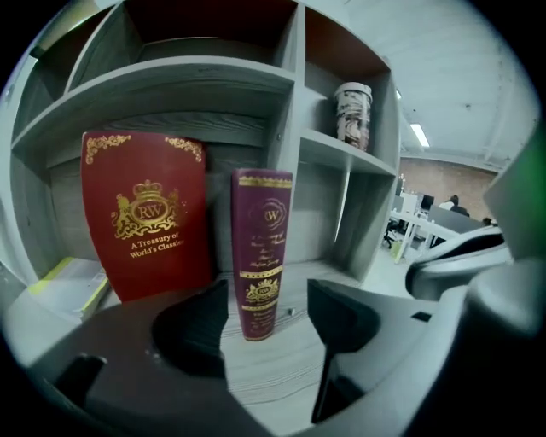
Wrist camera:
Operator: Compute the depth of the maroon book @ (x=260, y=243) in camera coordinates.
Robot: 99mm
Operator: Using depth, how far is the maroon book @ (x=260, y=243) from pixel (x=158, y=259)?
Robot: 169mm
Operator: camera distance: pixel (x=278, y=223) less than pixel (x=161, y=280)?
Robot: yes
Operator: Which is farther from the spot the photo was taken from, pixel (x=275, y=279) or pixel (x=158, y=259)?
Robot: pixel (x=158, y=259)
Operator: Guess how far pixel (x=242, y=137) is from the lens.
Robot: 198mm
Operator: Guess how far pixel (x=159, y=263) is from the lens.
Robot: 148mm
